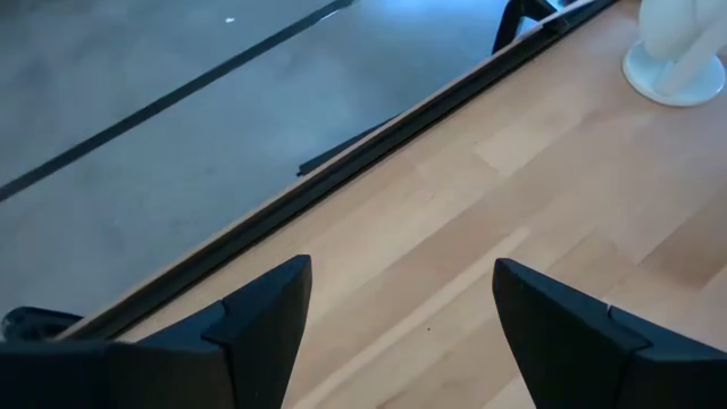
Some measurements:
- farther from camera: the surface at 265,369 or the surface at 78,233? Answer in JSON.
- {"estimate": "surface at 78,233"}
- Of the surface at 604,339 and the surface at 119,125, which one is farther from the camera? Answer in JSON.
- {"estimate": "surface at 119,125"}
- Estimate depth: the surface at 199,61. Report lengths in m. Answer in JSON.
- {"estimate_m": 1.70}
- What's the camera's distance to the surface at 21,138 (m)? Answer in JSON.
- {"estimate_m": 1.57}
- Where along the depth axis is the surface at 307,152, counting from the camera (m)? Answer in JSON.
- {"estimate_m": 1.44}
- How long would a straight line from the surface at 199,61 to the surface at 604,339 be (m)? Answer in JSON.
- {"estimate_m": 1.96}
